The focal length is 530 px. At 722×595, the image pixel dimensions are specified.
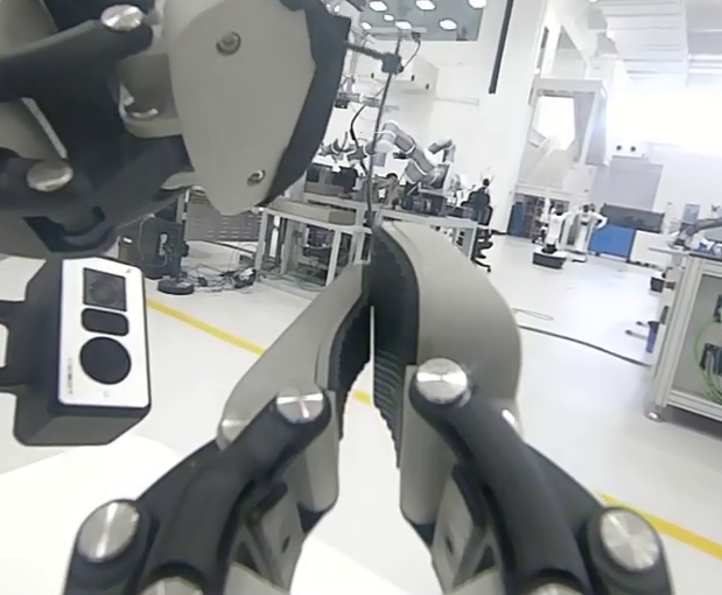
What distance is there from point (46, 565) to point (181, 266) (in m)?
3.798

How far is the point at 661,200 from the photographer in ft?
21.690

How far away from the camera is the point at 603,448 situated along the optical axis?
8.040 feet

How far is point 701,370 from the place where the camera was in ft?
9.142

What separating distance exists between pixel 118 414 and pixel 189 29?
0.130 m

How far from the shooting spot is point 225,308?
11.650 ft

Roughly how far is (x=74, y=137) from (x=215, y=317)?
3355 millimetres

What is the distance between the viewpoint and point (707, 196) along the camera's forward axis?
20.894ft

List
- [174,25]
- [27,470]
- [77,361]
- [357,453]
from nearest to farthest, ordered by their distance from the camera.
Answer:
[174,25], [77,361], [27,470], [357,453]

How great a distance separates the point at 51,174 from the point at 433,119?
765.1cm

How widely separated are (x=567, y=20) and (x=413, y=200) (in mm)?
4710

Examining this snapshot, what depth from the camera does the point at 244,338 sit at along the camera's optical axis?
10.120 ft

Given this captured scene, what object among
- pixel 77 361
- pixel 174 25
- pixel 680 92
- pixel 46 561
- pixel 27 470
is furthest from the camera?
pixel 680 92

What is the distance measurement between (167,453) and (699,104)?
26.159 feet

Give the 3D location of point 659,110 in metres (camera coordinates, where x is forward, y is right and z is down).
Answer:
(6.711, 4.010, -2.542)

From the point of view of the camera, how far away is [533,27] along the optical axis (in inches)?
261.85

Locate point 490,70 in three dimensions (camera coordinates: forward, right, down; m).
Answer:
(6.907, 1.792, -3.165)

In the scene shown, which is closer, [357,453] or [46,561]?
[46,561]

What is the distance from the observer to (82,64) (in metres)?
0.101

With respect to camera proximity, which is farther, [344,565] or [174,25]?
[344,565]

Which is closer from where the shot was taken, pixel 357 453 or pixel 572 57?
pixel 357 453

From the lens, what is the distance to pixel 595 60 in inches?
272.04

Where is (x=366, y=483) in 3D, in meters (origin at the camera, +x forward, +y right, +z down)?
(1.921, 0.022, 0.653)
